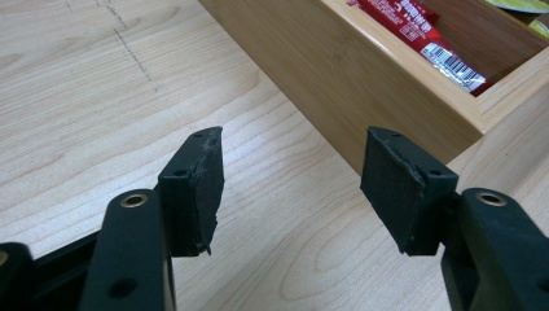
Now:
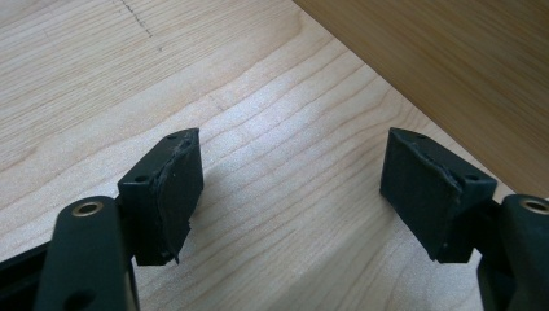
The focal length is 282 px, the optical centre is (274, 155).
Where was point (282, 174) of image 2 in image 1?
[234, 181]
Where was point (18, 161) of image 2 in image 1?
[50, 162]
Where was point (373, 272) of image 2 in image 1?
[285, 245]
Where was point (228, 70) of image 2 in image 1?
[203, 109]
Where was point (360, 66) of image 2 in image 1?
[295, 112]
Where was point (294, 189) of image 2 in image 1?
[240, 191]
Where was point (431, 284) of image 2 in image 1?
[321, 253]
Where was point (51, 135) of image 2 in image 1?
[74, 146]
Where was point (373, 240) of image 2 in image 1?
[288, 225]
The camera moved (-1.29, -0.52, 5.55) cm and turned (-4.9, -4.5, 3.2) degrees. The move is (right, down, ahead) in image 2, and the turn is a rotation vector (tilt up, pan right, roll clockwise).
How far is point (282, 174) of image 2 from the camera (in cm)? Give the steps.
Same point in image 1: (234, 181)
Lens distortion: small
Without the rotation = (234, 181) rotated by (4.9, 4.5, -3.2) degrees = (257, 158)
Shift in x = 257 − 282 = -25 px
Pixels from centre = 257 − 274 = -17 px
Depth = (focal length × move right − pixels from centre × move ahead) / shift = (282 × (-1.29) − (-17) × 5.55) / (-25) = (-363.78 − (-94.35)) / (-25) = -269.43 / (-25) = 10.8 cm
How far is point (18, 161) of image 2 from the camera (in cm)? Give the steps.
Same point in image 1: (50, 162)
Lens distortion: small
Without the rotation = (50, 162) rotated by (4.9, 4.5, -3.2) degrees = (84, 149)
Shift in x = 84 − 18 = 66 px
Pixels from centre = 84 − 274 = -190 px
Depth = (focal length × move right − pixels from centre × move ahead) / shift = (282 × (-1.29) − (-190) × 5.55) / 66 = (-363.78 − (-1054.5)) / 66 = 690.72 / 66 = 10.5 cm
